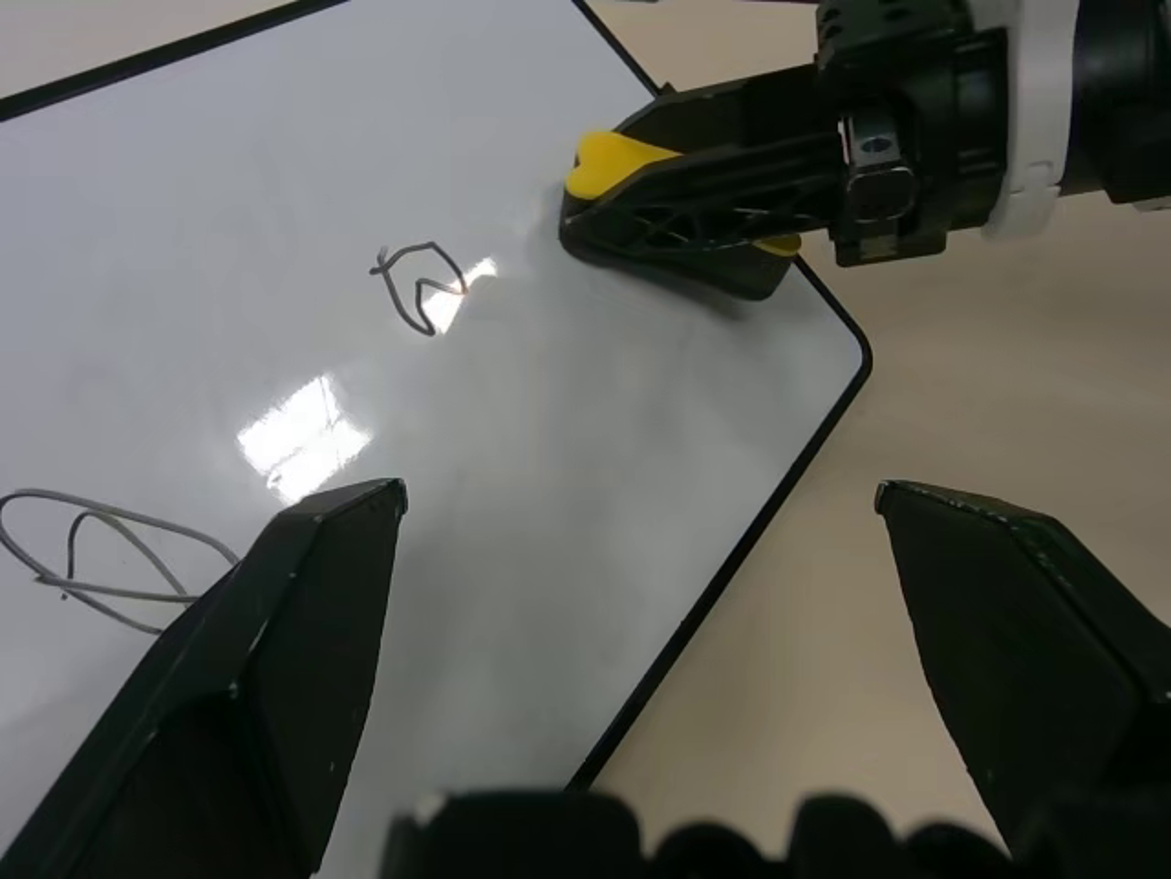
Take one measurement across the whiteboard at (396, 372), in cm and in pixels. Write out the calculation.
Real span ≈ 18.8 cm
Edges: (144, 73), (646, 669)
Span in the image = √((646 − 144)² + (669 − 73)²) = 779 px
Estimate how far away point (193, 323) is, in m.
0.155
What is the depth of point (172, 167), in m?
0.163
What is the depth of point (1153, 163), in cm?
14.5
